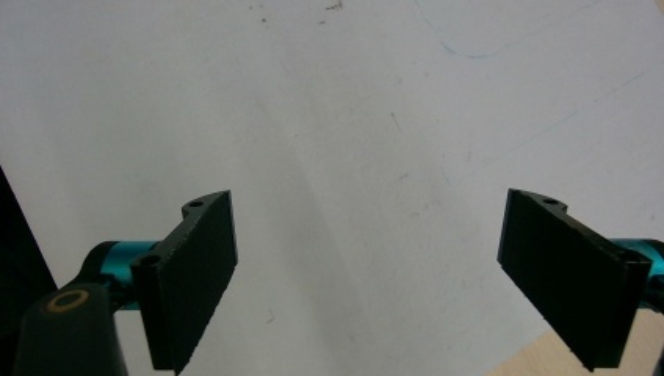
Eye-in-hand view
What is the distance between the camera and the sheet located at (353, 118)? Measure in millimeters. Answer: ~241 mm
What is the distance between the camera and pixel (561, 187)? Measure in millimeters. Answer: ~258 mm
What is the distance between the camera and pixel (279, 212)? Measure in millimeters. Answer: ~225 mm
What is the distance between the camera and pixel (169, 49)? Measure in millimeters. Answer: ~230 mm
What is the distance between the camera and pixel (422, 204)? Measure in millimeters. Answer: ~240 mm
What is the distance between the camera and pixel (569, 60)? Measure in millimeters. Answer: ~274 mm
